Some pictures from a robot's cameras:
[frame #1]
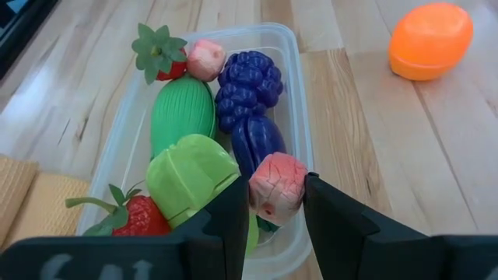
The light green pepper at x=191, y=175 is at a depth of 12.7 centimetres.
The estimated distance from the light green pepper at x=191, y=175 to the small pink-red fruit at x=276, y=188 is 4.9 centimetres.
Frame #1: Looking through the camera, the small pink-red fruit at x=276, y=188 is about 9.9 centimetres away.
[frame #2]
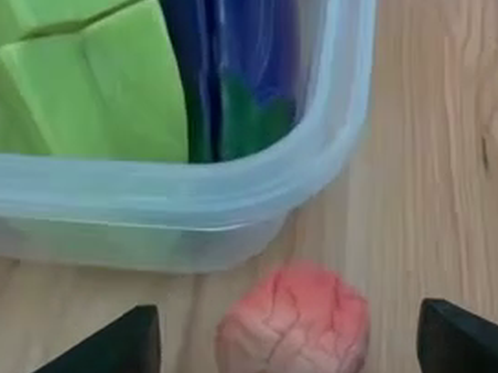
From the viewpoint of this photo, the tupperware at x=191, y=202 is 8.2 centimetres away.
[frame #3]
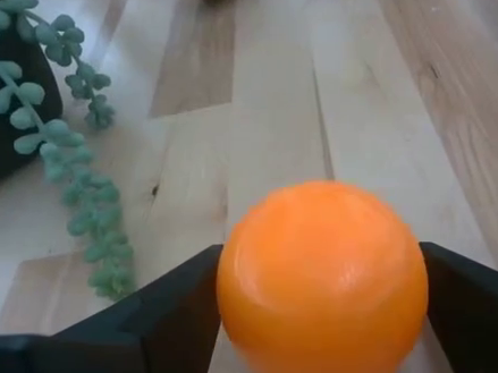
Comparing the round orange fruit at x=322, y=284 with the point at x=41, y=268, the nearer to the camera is the round orange fruit at x=322, y=284.
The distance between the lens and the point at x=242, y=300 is 7.7 centimetres.
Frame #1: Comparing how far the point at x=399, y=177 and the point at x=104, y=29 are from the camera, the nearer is the point at x=399, y=177.
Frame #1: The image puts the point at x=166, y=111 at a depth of 16.9 centimetres.
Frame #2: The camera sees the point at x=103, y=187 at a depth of 8.2 centimetres.
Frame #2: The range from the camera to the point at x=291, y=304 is 10.3 centimetres.
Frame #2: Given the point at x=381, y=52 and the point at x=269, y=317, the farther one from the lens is the point at x=381, y=52.
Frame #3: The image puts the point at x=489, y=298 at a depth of 6.7 centimetres.
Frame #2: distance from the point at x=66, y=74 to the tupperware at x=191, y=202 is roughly 3.9 centimetres
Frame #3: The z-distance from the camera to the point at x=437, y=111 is 14.8 centimetres.
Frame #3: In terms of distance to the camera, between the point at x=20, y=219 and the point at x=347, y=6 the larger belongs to the point at x=347, y=6.
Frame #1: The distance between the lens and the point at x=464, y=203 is 15.3 centimetres.
